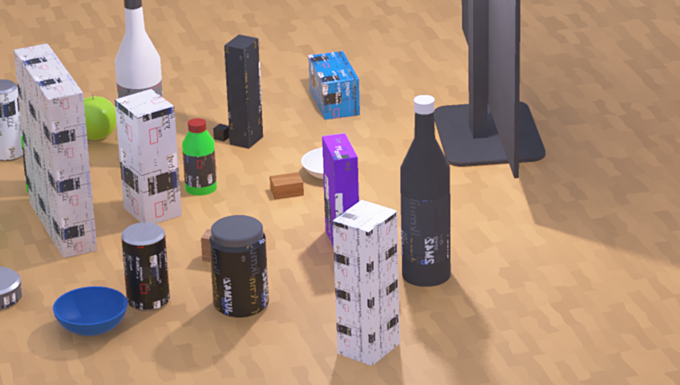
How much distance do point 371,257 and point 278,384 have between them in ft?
0.760

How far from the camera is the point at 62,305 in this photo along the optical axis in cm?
344.5

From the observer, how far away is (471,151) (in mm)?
3880

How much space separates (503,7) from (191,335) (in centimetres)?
73.7

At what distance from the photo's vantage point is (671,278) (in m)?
3.512

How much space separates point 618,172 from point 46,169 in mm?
953

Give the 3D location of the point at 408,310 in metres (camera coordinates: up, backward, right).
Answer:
(-0.177, -3.453, 0.103)

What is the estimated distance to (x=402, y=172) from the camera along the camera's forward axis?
11.299ft

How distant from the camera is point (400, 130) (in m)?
3.981

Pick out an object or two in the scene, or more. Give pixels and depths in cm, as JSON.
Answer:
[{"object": "box", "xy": [244, 91], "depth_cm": 388.4}]

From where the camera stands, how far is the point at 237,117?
3916 millimetres

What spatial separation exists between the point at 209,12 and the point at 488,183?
2.907 feet

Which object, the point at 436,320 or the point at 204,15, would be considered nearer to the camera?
the point at 436,320

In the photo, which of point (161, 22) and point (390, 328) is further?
point (161, 22)

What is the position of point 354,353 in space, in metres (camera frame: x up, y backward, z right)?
(-0.234, -3.329, 0.020)

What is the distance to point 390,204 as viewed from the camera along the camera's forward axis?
3.745m

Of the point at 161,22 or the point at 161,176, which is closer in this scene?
the point at 161,176

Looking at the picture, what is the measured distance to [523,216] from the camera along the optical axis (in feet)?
12.135
